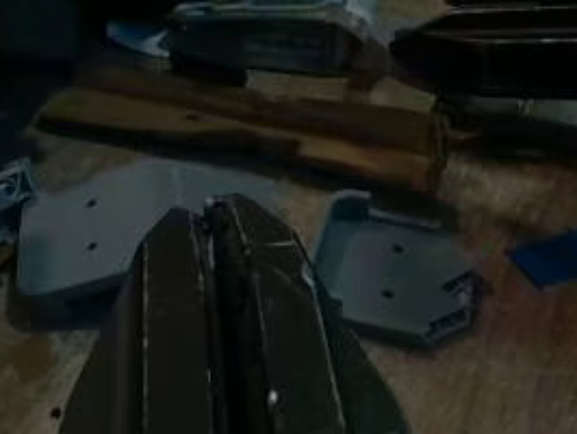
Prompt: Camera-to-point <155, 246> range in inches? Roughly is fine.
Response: 4 inches.

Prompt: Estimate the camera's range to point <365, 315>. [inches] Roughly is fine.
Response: 10 inches.

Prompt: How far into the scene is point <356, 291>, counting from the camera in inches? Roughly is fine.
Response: 10 inches.

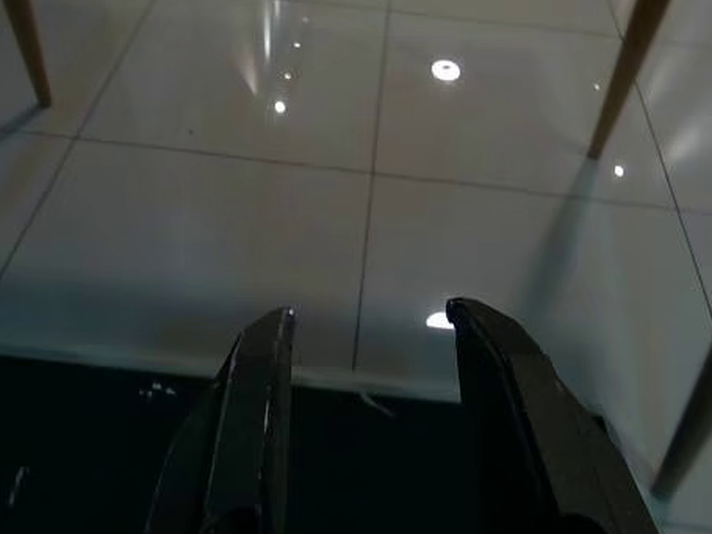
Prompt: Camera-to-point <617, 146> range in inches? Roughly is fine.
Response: 47 inches.

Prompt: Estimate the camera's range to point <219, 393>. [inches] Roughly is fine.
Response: 3 inches.

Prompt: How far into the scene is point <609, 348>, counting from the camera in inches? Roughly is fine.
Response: 37 inches.

